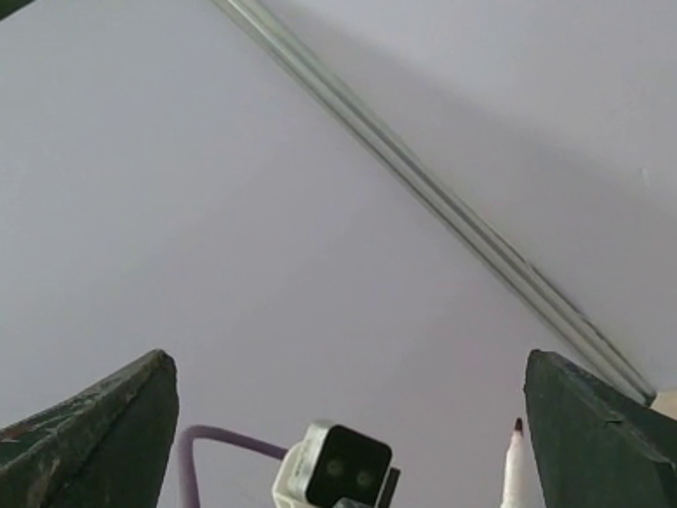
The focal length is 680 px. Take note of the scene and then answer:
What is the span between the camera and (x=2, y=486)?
79 millimetres

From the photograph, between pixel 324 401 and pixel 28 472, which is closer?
pixel 28 472

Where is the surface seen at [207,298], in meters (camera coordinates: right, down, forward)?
(-0.155, 0.054, 0.820)

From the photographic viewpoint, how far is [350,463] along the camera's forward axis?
1.100 ft

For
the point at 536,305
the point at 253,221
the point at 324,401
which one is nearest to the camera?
the point at 324,401

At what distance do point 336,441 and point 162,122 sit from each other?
2.119 ft

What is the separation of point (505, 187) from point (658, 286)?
22.2 centimetres

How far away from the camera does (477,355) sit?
0.89 meters

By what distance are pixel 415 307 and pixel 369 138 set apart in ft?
0.78

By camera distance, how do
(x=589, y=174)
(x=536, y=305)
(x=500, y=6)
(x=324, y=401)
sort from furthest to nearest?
(x=536, y=305)
(x=324, y=401)
(x=589, y=174)
(x=500, y=6)

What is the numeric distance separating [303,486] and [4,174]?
25.24 inches

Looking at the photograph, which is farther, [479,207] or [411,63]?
[479,207]

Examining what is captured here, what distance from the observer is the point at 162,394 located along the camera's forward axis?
139 mm

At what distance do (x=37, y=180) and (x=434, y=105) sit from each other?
0.48 m

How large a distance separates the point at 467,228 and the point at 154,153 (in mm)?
422

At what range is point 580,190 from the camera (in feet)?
2.58

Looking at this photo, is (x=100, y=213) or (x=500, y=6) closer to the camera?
(x=500, y=6)

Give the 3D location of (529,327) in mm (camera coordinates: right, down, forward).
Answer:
(264, 102, 926)

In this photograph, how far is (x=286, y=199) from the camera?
0.89 meters

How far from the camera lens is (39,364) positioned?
2.446 feet

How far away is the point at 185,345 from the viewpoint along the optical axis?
794mm

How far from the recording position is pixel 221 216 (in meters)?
0.86

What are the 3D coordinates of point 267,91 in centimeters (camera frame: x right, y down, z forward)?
(-9.6, -21.9, 93.9)
